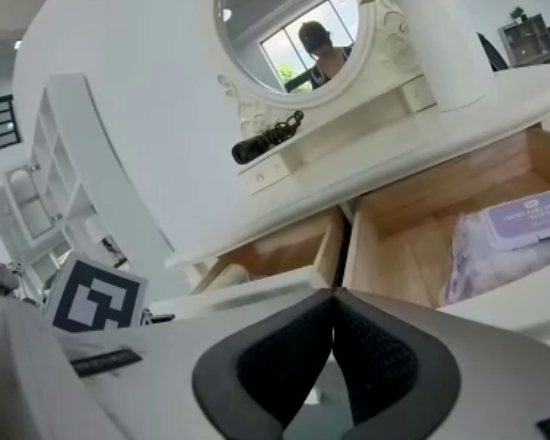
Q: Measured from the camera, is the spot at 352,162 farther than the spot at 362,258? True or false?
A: true
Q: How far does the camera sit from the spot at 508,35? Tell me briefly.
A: Approximately 1231 mm.
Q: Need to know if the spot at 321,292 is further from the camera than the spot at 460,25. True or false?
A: false
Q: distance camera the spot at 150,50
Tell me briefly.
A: Close to 747 mm.
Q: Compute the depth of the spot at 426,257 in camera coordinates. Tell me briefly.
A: 251 mm.
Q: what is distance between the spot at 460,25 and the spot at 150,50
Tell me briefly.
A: Roughly 1082 mm.
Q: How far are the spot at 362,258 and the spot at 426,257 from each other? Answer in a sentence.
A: The distance is about 98 mm.
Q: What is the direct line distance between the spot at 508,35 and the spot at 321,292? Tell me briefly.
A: Roughly 4179 mm in a straight line.
